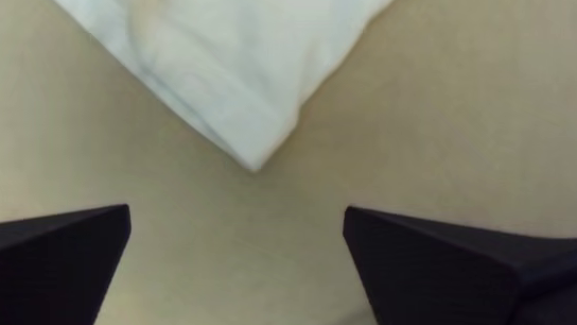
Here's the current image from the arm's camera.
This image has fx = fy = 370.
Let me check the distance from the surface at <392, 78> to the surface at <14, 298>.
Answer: 16.9 centimetres
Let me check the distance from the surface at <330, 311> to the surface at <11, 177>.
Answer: 18.0 centimetres
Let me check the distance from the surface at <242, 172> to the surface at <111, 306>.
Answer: 10.1 centimetres
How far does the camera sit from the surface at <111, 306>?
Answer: 16.6 centimetres
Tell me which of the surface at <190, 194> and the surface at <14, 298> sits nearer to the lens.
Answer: the surface at <14, 298>
